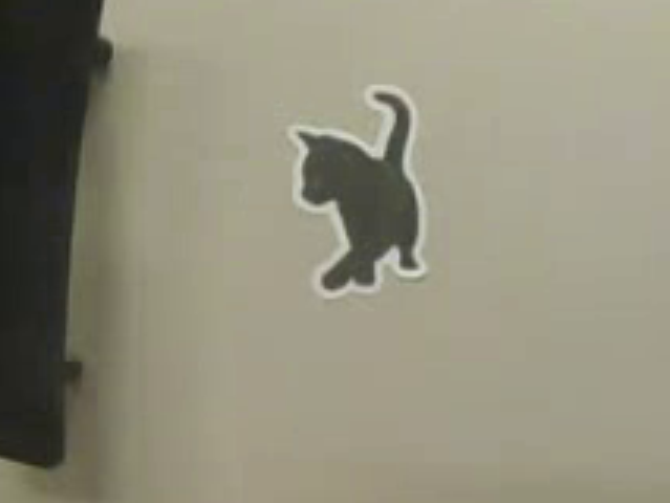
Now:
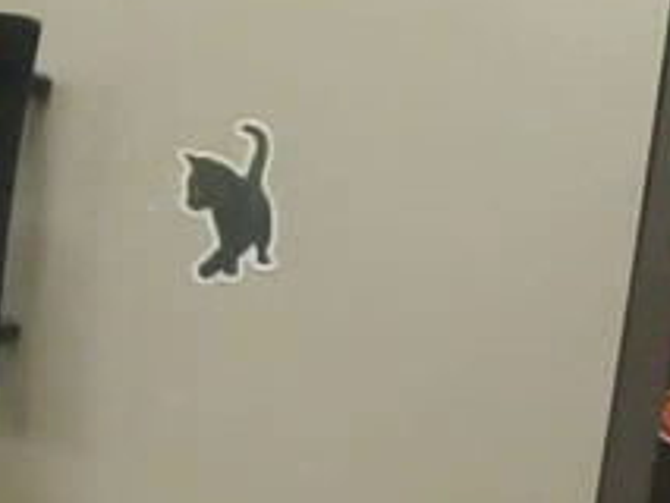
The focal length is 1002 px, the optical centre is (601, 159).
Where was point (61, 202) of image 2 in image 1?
[137, 202]
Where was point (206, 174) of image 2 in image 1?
[327, 157]
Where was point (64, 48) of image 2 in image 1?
[133, 5]
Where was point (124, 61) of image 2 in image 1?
[211, 17]
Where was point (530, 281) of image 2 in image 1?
out of view
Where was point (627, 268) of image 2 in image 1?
out of view
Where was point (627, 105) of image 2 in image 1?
out of view
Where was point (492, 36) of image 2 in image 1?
out of view
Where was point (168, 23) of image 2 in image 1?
out of view
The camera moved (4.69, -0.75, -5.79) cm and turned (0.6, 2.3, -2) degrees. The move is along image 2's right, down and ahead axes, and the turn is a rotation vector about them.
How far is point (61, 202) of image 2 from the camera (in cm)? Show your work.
Match in image 1: (137, 202)
Lens distortion: too large to triangulate
Estimated depth ~ 30.8 cm
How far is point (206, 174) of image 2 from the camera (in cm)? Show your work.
Match in image 1: (327, 157)
Lens distortion: too large to triangulate
Estimated depth ~ 30.8 cm
